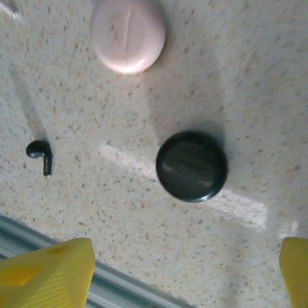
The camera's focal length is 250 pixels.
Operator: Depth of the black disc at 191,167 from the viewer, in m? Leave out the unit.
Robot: 0.164
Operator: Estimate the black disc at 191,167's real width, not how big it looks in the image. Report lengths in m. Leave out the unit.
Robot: 0.048
